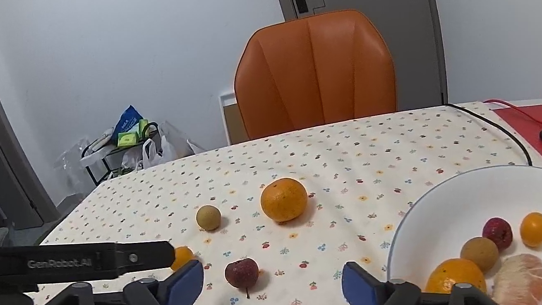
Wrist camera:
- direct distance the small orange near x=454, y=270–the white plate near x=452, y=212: 7 cm.
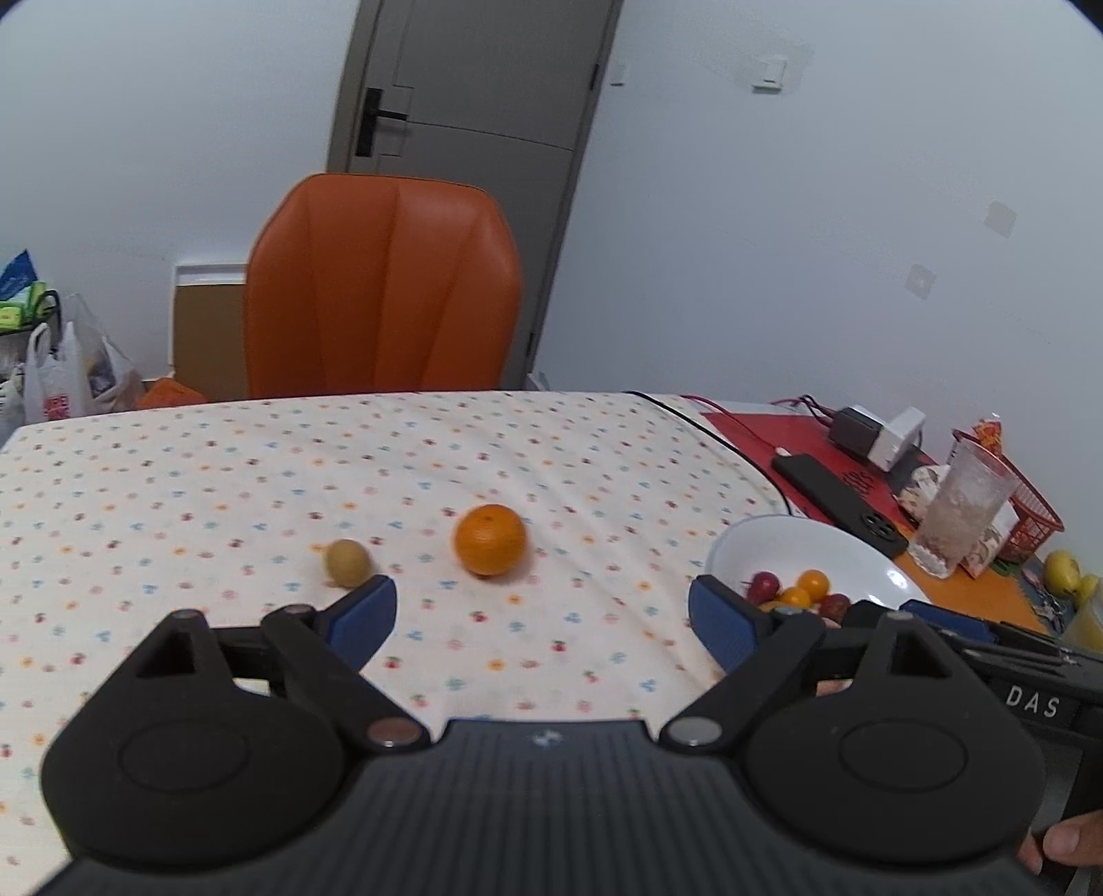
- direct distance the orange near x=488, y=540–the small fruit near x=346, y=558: 8 cm.
